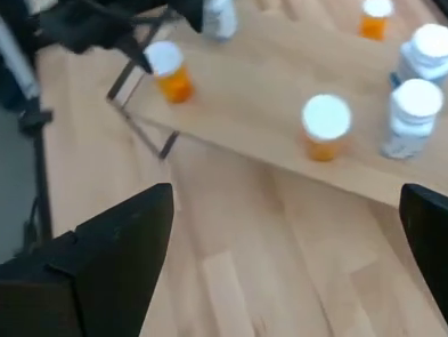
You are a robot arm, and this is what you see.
- A lid slides in horizontally and hides the white bottle at 416,97 only after hiding the orange-bodied bottle at 163,53. From which side of the image does it enter: right or left?
= left
- From the camera's view, a person staring at the white bottle at 416,97 hears 'look at the orange-bodied bottle at 163,53'. Which way do they turn, left or right?
= left
